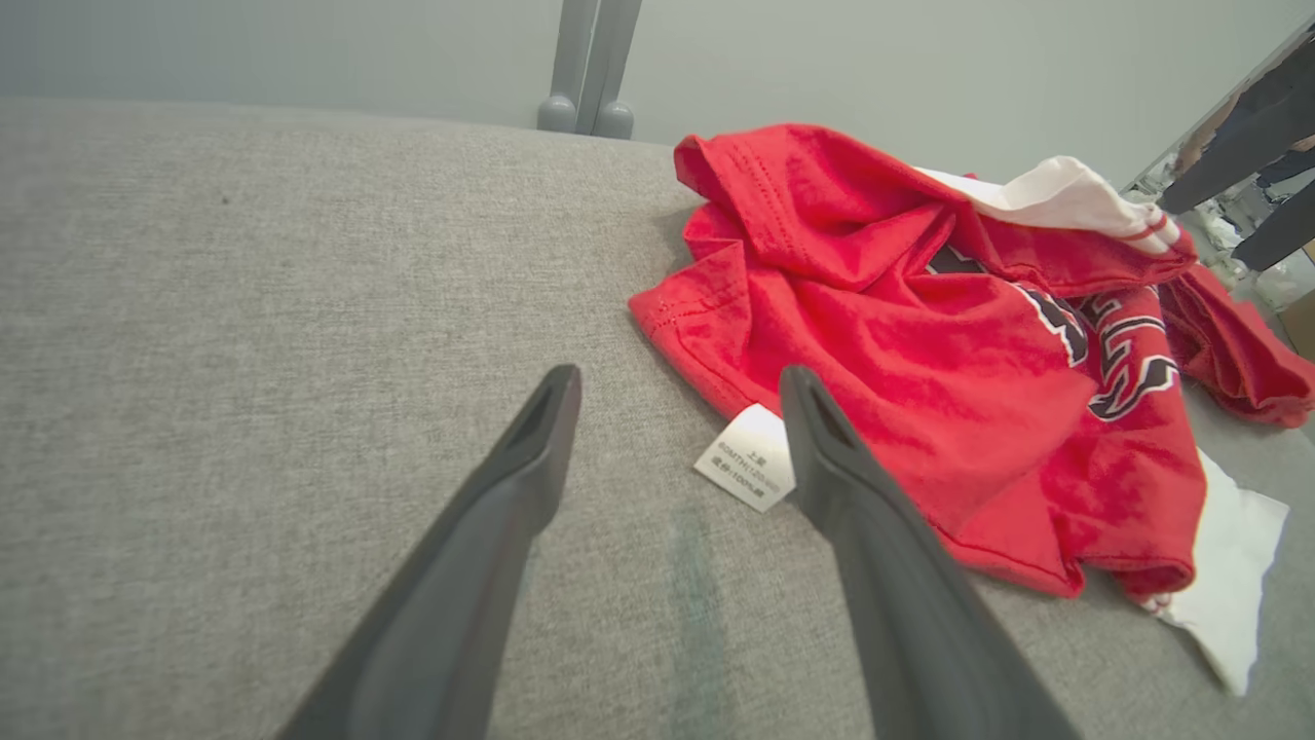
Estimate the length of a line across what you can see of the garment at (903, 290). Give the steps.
Physical size ≈ 22.8 cm
Edges: (674, 151), (1200, 470)
Size in pixels = √((1200 - 674)² + (470 - 151)²) = 615 px
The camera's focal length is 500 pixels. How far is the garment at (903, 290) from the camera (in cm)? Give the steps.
Depth = focal length × physical size / size in pixels = 500 × 22.8 / 615 = 18.5 cm
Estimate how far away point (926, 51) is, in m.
0.60
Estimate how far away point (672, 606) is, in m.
0.13
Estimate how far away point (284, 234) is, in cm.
16.4
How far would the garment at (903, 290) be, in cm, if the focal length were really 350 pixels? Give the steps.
Depth = focal length × physical size / size in pixels = 350 × 22.8 / 615 = 13.0 cm
